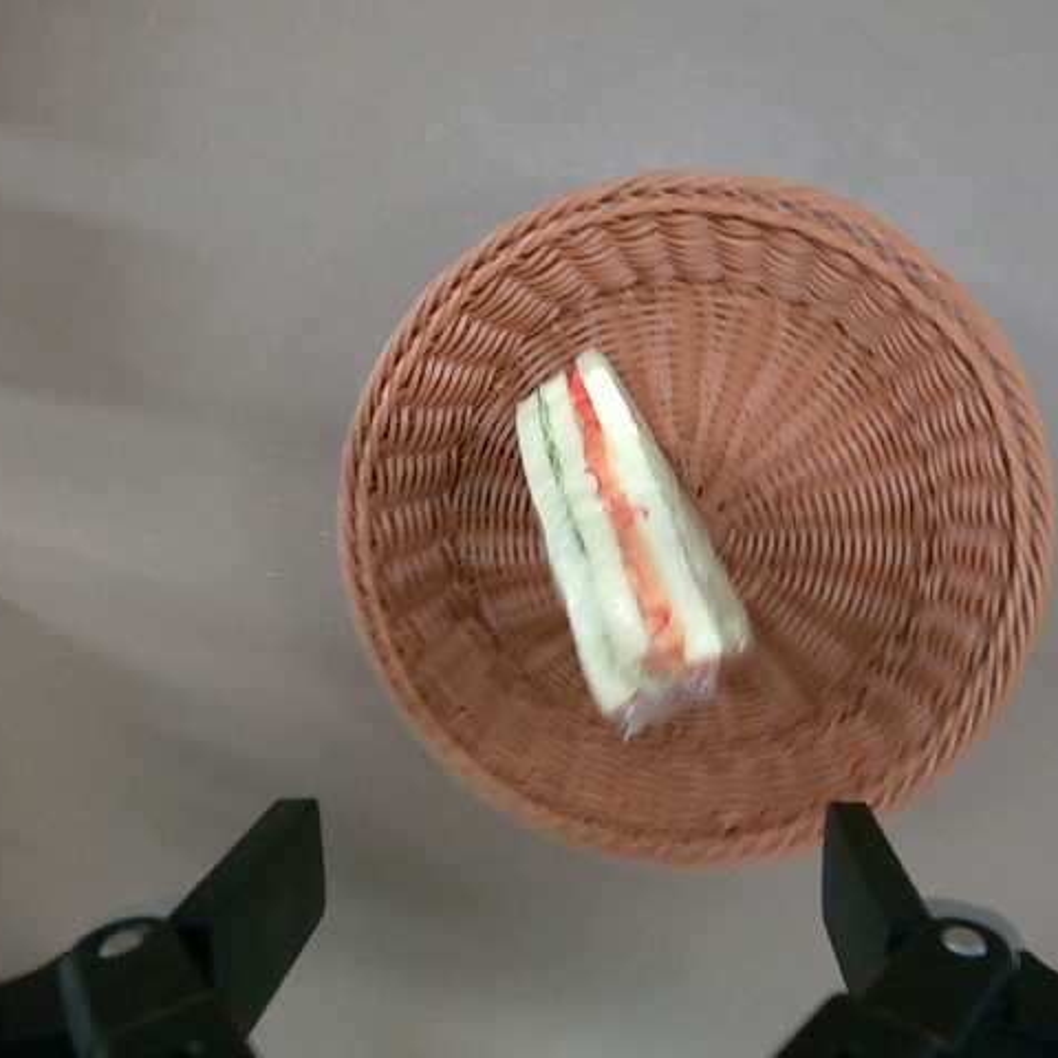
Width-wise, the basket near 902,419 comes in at 0.29 m.
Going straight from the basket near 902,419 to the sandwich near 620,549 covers 0.15 m.
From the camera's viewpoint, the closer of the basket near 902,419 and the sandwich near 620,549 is the sandwich.
